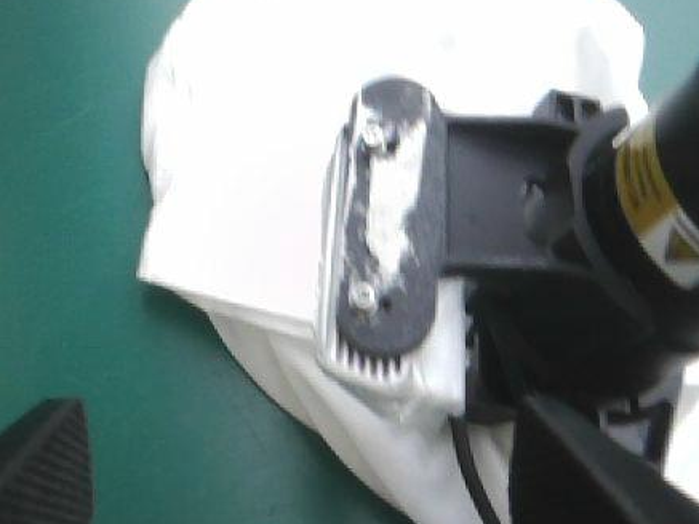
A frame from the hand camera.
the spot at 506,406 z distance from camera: 22.8cm
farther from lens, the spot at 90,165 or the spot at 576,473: the spot at 90,165
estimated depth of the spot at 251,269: 33.5cm
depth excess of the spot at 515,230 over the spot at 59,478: 9.3cm
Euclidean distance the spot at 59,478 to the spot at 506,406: 15.0cm
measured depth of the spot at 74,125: 37.5cm
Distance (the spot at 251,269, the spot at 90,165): 10.0cm
